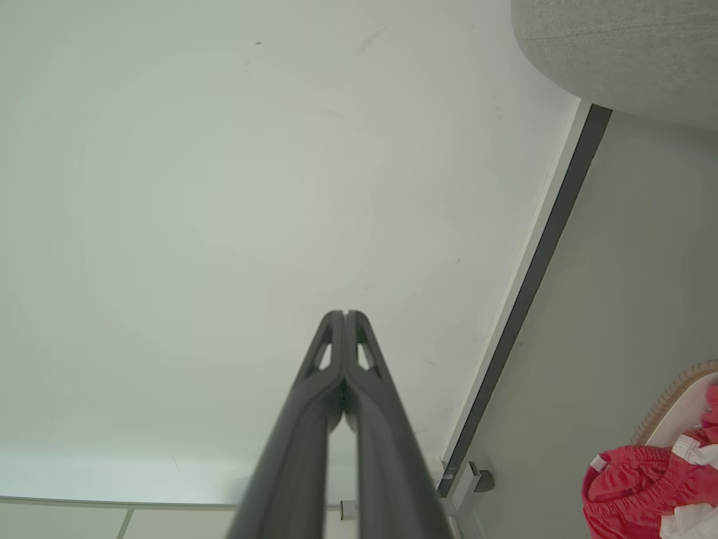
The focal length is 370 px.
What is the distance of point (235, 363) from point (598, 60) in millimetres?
823

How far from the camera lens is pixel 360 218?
2.299 feet

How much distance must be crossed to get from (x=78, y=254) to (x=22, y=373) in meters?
0.392

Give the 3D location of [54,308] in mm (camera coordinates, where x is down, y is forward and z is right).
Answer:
(78, 722, -633)

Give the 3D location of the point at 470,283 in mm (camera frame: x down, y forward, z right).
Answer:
(30, 794, 240)

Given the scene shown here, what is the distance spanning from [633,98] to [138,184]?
68.8 centimetres

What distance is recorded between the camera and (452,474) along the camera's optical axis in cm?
108.3

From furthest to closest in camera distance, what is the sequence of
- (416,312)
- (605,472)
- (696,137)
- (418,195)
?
(416,312) → (418,195) → (696,137) → (605,472)

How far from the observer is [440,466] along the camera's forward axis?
1.041 metres

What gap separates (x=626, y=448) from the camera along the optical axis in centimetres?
37.5

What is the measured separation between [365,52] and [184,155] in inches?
13.19

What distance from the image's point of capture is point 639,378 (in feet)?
1.797

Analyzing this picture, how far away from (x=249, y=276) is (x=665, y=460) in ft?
2.259

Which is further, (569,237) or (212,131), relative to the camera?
(569,237)

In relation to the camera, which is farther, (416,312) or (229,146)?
(416,312)

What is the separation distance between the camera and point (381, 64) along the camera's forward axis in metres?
0.586

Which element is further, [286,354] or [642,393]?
[286,354]

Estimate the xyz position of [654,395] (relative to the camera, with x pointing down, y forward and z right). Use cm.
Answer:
(18.4, 51.6, 43.4)

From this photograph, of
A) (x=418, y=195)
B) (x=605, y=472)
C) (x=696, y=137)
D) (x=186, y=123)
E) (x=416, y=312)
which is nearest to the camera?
(x=605, y=472)

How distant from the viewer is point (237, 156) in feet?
2.061

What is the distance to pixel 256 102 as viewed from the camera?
0.594 meters

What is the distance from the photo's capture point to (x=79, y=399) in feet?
2.771

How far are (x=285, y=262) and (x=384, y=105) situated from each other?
1.102ft
